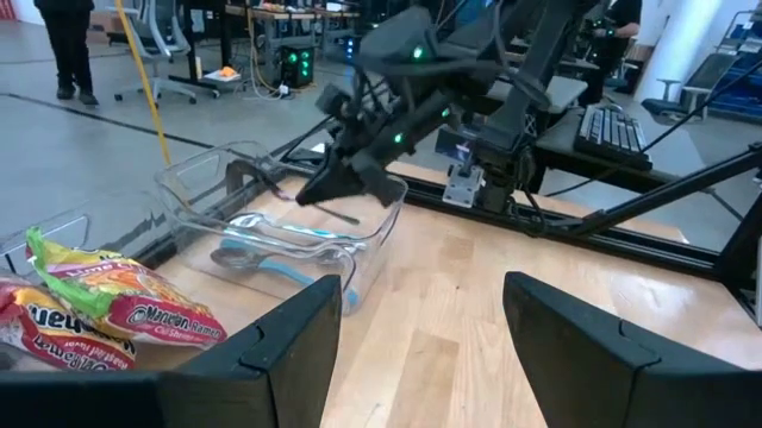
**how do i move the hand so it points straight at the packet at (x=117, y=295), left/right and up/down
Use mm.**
190mm to the left, then 81mm down

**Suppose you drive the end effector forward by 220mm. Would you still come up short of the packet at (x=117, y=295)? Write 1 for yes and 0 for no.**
0

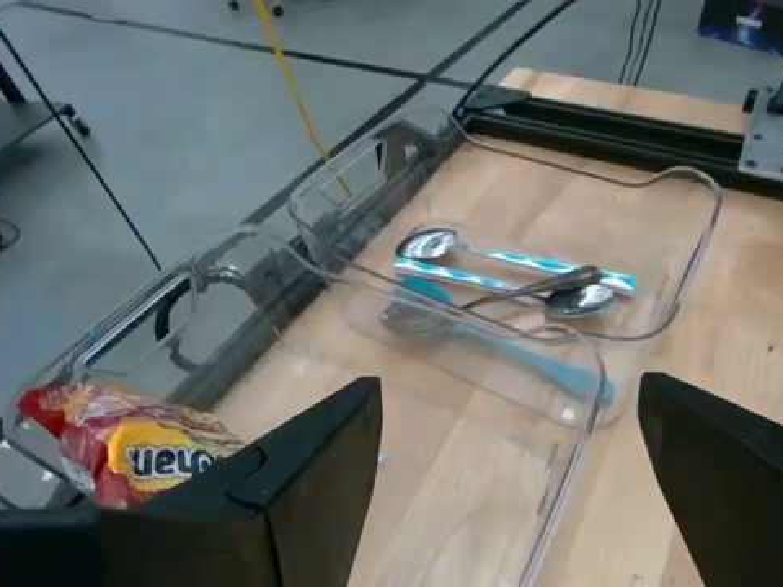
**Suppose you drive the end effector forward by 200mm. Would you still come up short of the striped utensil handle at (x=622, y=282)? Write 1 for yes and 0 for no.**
1

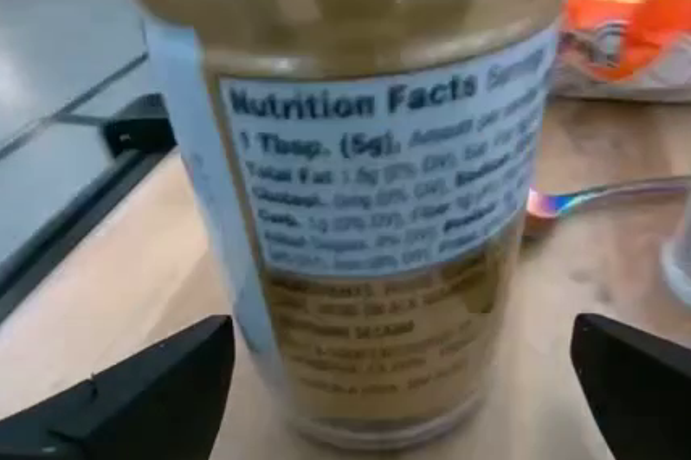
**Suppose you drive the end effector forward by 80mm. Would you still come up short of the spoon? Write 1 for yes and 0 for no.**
0

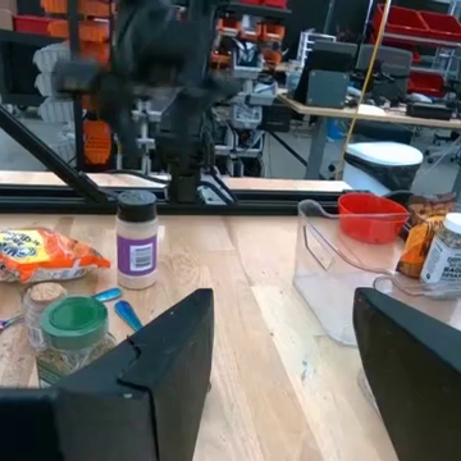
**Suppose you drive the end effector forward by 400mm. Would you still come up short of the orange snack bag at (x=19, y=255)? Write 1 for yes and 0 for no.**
0

